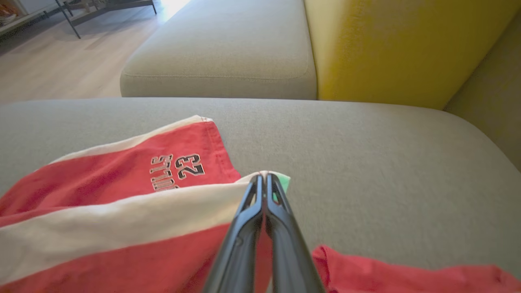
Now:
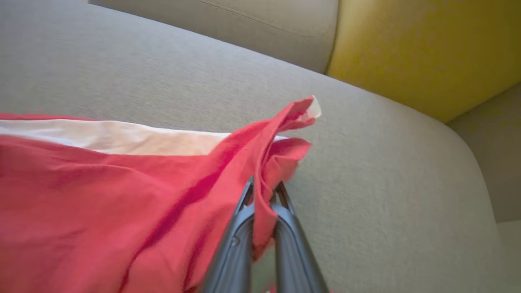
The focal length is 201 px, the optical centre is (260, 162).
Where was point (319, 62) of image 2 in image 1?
[307, 94]
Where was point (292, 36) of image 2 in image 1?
[280, 81]
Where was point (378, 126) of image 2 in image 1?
[367, 124]
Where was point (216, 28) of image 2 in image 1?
[220, 90]
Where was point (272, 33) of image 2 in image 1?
[264, 82]
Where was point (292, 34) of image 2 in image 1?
[280, 79]
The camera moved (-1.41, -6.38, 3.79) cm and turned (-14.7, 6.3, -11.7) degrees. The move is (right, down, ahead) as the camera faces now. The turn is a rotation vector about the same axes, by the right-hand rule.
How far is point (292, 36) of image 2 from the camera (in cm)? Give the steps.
In image 1: (280, 81)
Lens distortion: small
Without the rotation = (280, 81) rotated by (14.7, -6.3, 11.7) degrees = (283, 19)
Disparity in y = 19 - 36 = -17 px
Pixels from centre = 19 - 162 = -143 px
Depth = (focal length * move down - pixels from centre * move ahead) / disparity = (201 * (-6.38) - (-143) * 3.79) / (-17) = (-1282.38 - (-541.97)) / (-17) = -740.41 / (-17) = 43.6 cm
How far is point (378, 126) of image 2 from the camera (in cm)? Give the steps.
In image 1: (367, 124)
Lens distortion: small
Without the rotation = (367, 124) rotated by (14.7, -6.3, 11.7) degrees = (357, 92)
Disparity in y = 92 - 126 = -34 px
Pixels from centre = 92 - 162 = -70 px
Depth = (focal length * move down - pixels from centre * move ahead) / disparity = (201 * (-6.38) - (-70) * 3.79) / (-34) = (-1282.38 - (-265.3)) / (-34) = -1017.08 / (-34) = 29.9 cm
